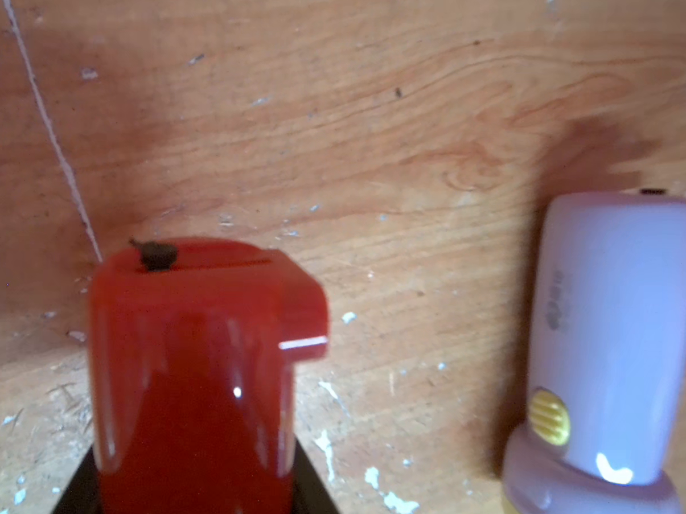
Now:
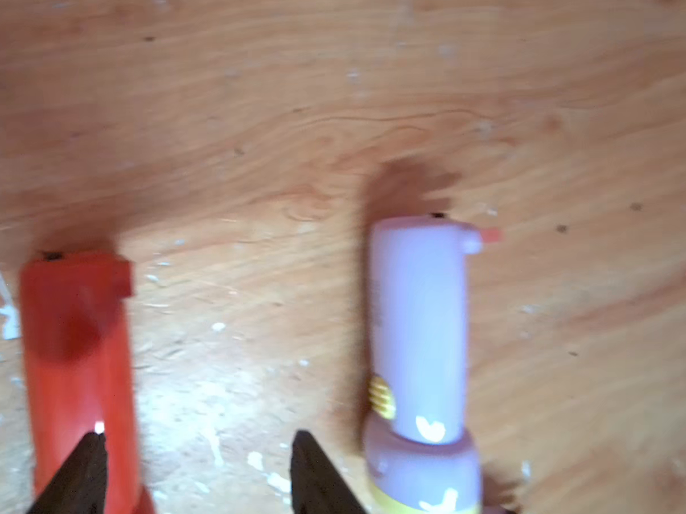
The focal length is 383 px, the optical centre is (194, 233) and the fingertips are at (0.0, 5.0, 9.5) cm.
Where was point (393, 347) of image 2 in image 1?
[575, 358]
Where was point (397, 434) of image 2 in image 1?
[565, 463]
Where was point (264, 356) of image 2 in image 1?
[397, 355]
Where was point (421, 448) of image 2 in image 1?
[599, 485]
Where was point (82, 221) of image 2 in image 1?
[200, 174]
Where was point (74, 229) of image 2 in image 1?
[189, 183]
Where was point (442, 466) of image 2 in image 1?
[626, 512]
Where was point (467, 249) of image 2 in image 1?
out of view
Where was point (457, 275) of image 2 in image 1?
out of view
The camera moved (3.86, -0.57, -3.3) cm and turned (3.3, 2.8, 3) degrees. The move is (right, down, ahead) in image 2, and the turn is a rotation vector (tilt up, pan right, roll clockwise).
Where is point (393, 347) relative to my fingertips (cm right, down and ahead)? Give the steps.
In image 1: (575, 358)
Lens distortion: small
With the camera's turn undone = (575, 358) rotated by (-3.3, -2.8, -3) degrees = (552, 357)
Parallax in x = 552 − 393 = 159 px
Pixels from centre = 552 − 194 = 358 px
Depth = (focal length × move right − pixels from centre × move ahead) ÷ parallax = (383 × 3.86 − 358 × (-3.3)) ÷ 159 = (1478.38 − (-1181.4)) ÷ 159 = 2659.78 ÷ 159 = 16.7 cm
Right of the camera ≈ 8.7 cm
Down from the camera ≈ 4.7 cm
Offset = (right, down, depth) − fingertips = (8.7, 4.7, 16.7) − (0.0, 5.0, 9.5) = (8.7, -0.3, 7.2) cm
Would the fingertips close on that exact spot? no
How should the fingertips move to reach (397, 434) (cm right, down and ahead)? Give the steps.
In image 1: (565, 463)
Lens distortion: small
With the camera's turn undone = (565, 463) rotated by (-3.3, -2.8, -3) degrees = (554, 463)
Parallax in x = 554 − 397 = 157 px
Pixels from centre = 554 − 194 = 360 px
Depth = (focal length × move right − pixels from centre × move ahead) ÷ parallax = (383 × 3.86 − 360 × (-3.3)) ÷ 157 = (1478.38 − (-1188)) ÷ 157 = 2666.38 ÷ 157 = 17.0 cm
Right of the camera ≈ 9.0 cm
Down from the camera ≈ 8.4 cm
Offset = (right, down, depth) − fingertips = (9.0, 8.4, 17.0) − (0.0, 5.0, 9.5) = (9.0, 3.4, 7.5) cm
Would the fingertips close on that exact spot? no
